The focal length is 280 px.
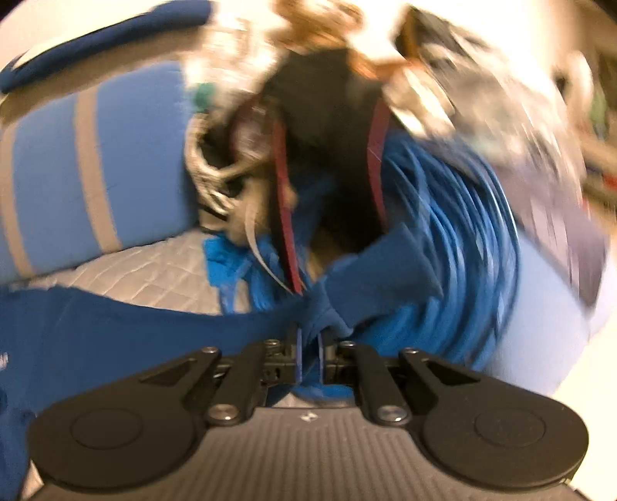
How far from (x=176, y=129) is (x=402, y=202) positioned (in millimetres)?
401

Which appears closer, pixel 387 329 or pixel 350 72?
pixel 387 329

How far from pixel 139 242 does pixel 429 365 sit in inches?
20.69

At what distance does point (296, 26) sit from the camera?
0.570 meters

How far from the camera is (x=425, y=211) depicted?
238 mm

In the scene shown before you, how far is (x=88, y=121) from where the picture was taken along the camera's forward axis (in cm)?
36.1

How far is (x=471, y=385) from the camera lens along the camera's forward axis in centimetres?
6.1

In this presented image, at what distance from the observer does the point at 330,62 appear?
39.8cm

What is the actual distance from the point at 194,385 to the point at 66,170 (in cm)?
53.5

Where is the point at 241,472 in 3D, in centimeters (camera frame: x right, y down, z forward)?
(-1.1, 3.6, 3.9)

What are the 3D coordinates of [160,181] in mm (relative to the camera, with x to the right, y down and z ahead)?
(-253, -137, 446)

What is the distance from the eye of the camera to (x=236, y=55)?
0.521 meters

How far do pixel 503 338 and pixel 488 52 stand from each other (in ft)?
1.802

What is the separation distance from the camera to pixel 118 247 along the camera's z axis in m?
0.454

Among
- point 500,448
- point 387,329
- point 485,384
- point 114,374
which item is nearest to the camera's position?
point 500,448

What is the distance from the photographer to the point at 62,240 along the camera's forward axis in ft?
1.298

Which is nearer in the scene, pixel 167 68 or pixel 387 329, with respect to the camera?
pixel 387 329

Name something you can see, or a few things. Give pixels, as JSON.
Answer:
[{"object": "cuff", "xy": [385, 278]}]
